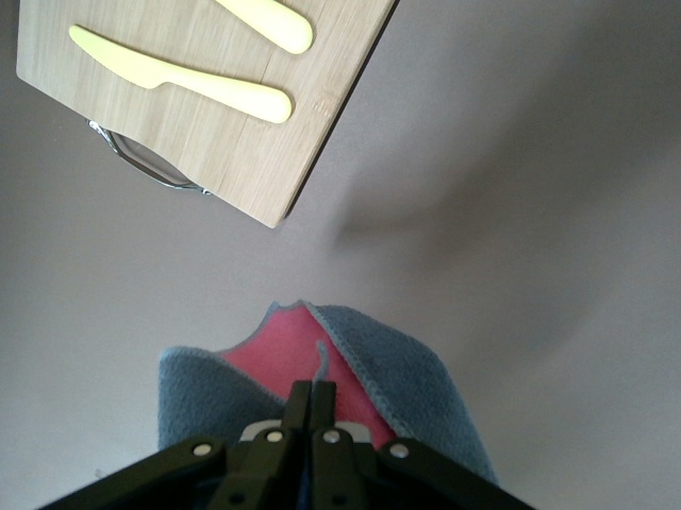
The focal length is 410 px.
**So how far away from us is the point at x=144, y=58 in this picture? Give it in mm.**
around 289 mm

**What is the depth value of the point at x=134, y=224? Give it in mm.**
around 374 mm

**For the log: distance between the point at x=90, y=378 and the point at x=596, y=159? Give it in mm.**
around 555 mm

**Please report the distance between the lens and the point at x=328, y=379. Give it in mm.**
around 158 mm

